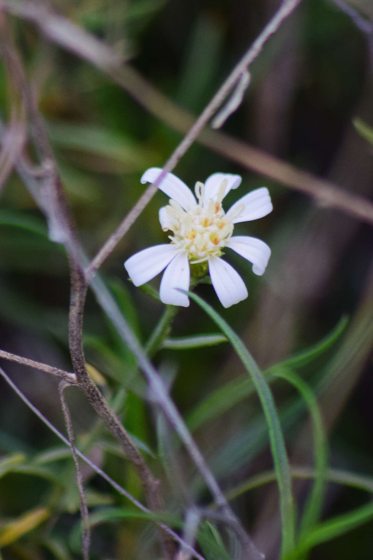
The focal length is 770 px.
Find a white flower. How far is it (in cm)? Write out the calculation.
Pixel: (201, 238)
Edge pixels: (140, 285), (261, 187)
Size in the image = sqrt((261 - 140)^2 + (285 - 187)^2) = 156 px
Actual size ≈ 1.8 cm
Distance from the camera = focal length * actual size / size in the image = 770 * 1.8 / 156 = 8.9 cm
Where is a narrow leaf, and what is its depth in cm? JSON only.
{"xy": [193, 341], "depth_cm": 9.0}
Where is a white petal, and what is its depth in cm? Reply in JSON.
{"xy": [171, 187], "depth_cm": 9.3}
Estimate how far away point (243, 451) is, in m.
0.11
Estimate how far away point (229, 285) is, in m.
0.09
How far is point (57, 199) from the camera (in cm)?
7.8
